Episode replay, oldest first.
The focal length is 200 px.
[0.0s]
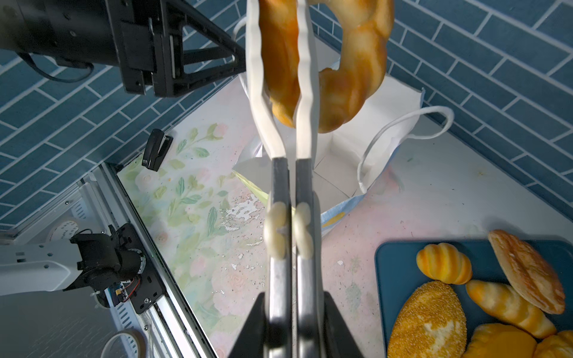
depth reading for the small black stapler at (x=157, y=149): 55 cm
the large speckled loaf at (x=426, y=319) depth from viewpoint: 35 cm
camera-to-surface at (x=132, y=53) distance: 15 cm
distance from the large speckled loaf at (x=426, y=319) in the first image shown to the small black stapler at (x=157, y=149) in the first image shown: 70 cm
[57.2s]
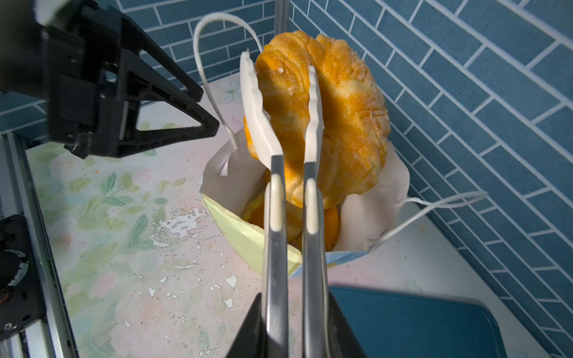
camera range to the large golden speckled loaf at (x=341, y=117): 16 cm
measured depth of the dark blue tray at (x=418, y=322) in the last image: 40 cm
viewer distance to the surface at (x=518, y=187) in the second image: 34 cm
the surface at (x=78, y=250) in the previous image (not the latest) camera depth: 35 cm
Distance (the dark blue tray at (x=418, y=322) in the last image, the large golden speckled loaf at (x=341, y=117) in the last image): 44 cm
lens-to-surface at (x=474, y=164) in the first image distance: 47 cm
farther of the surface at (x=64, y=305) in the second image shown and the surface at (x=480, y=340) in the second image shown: The surface at (x=480, y=340) in the second image shown
